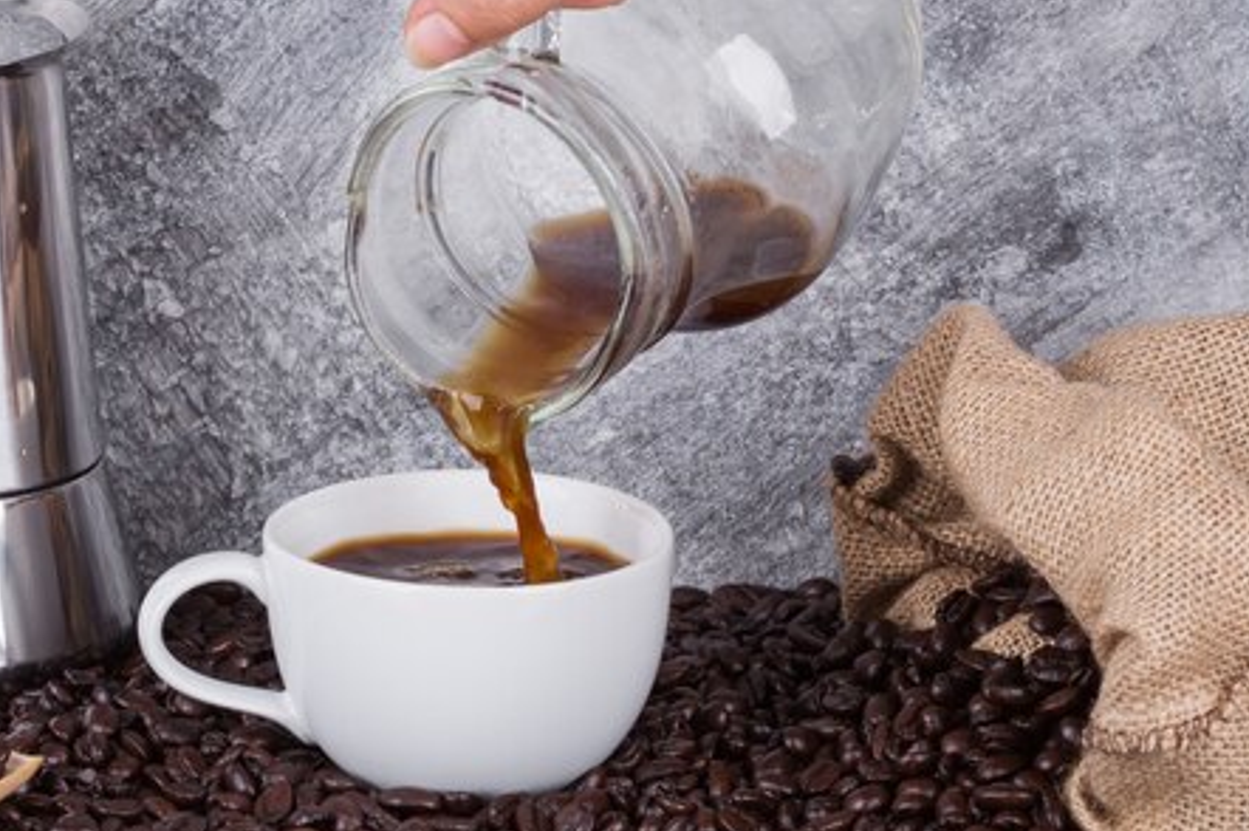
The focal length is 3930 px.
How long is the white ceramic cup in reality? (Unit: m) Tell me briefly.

Lengthwise, the white ceramic cup comes in at around 0.131 metres.

